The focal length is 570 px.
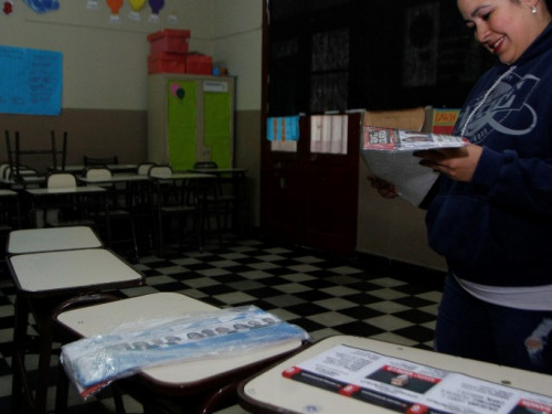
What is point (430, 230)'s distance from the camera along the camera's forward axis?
4.04ft

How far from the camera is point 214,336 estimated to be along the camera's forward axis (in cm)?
123

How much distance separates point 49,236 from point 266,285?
231cm

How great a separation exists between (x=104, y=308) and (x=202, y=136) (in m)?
5.55

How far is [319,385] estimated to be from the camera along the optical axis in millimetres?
954

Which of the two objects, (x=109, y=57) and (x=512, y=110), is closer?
(x=512, y=110)

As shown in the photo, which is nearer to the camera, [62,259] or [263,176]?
[62,259]

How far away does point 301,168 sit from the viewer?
5975 millimetres

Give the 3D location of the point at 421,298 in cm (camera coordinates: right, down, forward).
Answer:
(109, 69, 425)

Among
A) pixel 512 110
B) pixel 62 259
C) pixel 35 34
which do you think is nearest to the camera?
pixel 512 110

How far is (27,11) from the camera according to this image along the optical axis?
636cm

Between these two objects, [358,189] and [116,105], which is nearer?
[358,189]

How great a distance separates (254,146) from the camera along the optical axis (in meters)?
6.89

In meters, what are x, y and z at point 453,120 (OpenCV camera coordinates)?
(1.34, -0.65, 4.27)

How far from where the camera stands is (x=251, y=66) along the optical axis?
6832 millimetres

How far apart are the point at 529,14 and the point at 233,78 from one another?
20.1 feet

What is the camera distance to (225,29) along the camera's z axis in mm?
7303

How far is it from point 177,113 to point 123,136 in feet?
2.72

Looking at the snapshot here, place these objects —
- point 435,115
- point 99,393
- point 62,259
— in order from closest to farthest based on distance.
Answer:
point 62,259, point 99,393, point 435,115

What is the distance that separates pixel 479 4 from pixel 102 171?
488 centimetres

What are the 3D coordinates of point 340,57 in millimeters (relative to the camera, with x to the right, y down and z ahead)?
(609, -1402, 5336)

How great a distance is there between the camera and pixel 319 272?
507 centimetres

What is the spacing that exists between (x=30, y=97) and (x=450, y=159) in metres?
6.33
